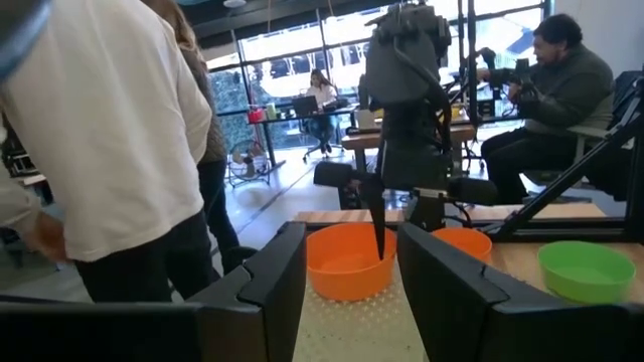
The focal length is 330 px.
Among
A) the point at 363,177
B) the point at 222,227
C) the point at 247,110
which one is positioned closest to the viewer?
the point at 363,177

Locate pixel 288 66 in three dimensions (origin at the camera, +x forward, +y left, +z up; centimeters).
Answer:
(485.5, 53.5, 175.6)

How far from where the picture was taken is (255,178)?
4703 millimetres

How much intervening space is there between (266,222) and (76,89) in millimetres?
2547

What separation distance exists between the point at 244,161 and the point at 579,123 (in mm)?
3982

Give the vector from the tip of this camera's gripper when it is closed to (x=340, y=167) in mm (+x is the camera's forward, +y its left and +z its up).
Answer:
(257, -8, 38)

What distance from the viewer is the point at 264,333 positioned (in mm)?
60

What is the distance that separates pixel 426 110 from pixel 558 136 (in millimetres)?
1967

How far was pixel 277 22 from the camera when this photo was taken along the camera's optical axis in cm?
474.6

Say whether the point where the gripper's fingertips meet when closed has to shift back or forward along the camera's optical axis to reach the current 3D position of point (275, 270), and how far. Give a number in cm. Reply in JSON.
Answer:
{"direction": "back", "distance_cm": 3.8}

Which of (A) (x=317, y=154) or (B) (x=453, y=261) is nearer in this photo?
(B) (x=453, y=261)

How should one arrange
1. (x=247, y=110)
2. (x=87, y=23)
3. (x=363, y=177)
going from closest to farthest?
(x=363, y=177)
(x=87, y=23)
(x=247, y=110)

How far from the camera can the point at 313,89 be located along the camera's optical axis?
467.0cm

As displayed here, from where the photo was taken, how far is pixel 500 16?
3664mm

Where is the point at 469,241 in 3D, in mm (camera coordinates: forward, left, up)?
(637, -285, -113)

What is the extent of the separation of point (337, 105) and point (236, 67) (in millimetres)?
1741

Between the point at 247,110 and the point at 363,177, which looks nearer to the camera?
the point at 363,177

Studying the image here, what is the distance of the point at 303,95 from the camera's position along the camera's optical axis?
4703mm

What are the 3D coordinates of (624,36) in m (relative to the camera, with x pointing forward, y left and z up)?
(2.907, -2.701, 1.330)

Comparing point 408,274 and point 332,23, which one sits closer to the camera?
point 408,274

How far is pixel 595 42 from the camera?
3.010 metres

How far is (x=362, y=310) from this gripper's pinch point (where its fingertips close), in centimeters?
48.0

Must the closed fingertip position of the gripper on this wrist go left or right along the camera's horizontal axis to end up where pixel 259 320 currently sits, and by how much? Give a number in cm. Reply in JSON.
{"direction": "left", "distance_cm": 2.1}

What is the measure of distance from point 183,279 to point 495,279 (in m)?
1.097

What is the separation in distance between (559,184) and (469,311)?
2.226 feet

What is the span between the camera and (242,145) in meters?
5.070

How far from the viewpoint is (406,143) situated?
0.344m
